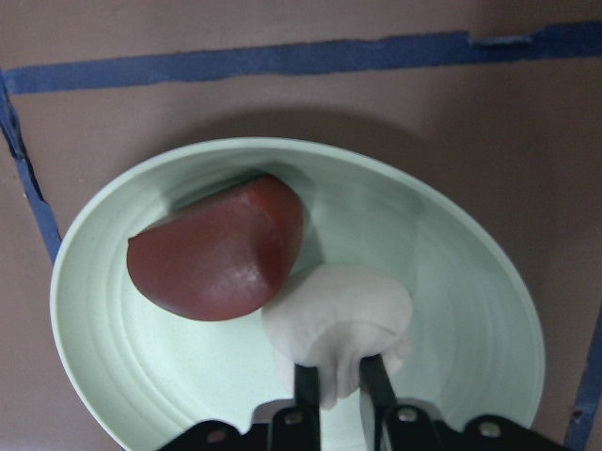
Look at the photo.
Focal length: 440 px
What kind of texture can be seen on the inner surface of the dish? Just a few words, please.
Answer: Faint concentric rings
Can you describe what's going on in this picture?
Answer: A black gripper is reaching into a pale green dish and appears to be holding a soft-looking white object. A smooth reddish-brown object sits beside it in the dish. The dish rests on a brown surface marked with strips of blue tape.
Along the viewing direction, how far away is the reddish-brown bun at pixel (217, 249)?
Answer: around 14.2 centimetres
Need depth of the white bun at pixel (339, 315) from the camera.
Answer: around 14.6 centimetres
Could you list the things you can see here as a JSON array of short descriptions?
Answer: ["pale green dish", "reddish-brown rounded object", "soft-looking white object", "black gripper", "blue tape strips", "brown surface"]
